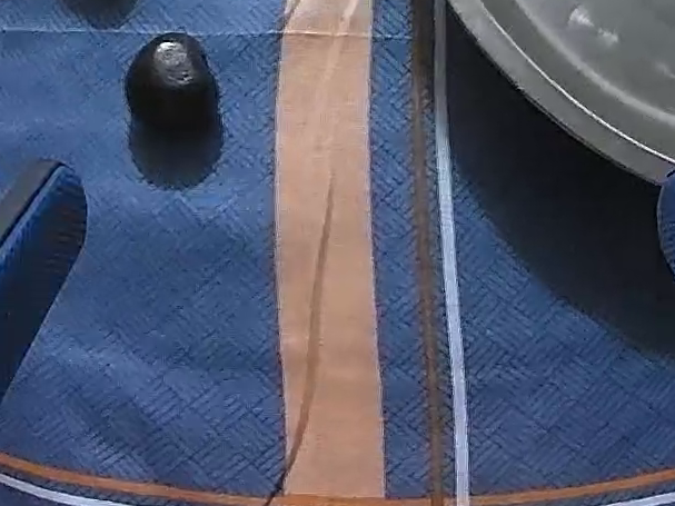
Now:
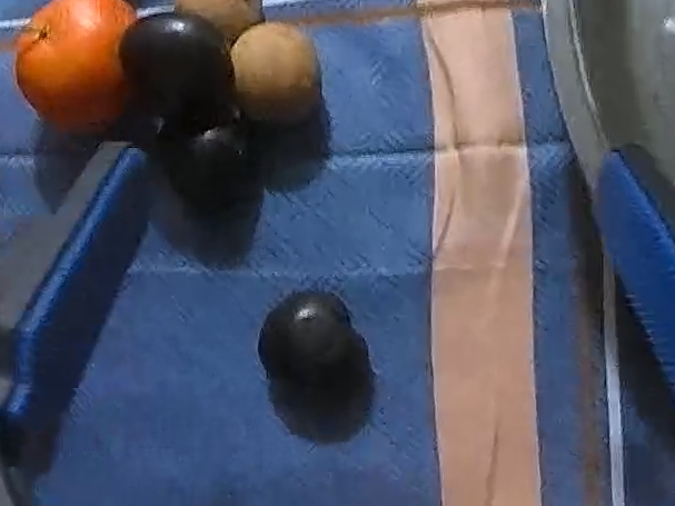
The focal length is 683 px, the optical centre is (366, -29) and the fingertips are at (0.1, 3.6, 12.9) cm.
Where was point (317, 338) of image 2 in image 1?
[175, 63]
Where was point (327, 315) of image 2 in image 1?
[186, 50]
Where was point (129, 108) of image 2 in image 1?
out of view
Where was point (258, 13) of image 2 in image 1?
out of view
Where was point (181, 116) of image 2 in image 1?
out of view
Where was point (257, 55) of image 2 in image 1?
out of view
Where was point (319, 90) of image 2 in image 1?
out of view
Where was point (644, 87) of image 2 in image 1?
out of view
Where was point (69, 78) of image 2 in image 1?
out of view
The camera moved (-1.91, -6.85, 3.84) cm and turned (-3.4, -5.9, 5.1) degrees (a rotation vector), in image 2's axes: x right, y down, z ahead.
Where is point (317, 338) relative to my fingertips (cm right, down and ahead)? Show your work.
In image 1: (175, 63)
Lens distortion: too large to triangulate
Depth ~ 14.4 cm
Right of the camera ~ -1.1 cm
Down from the camera ~ 8.6 cm
Offset = (right, down, depth) - fingertips = (-1.1, 8.6, 14.4) - (0.1, 3.6, 12.9) = (-1.2, 5.0, 1.5) cm
Would closing now pinch that exact spot? no
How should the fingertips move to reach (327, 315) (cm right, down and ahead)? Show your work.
In image 1: (186, 50)
Lens distortion: too large to triangulate
Depth ~ 14.8 cm
Right of the camera ~ -0.9 cm
Down from the camera ~ 8.2 cm
Offset = (right, down, depth) - fingertips = (-0.9, 8.2, 14.8) - (0.1, 3.6, 12.9) = (-1.0, 4.6, 1.9) cm
Would closing now pinch that exact spot? no
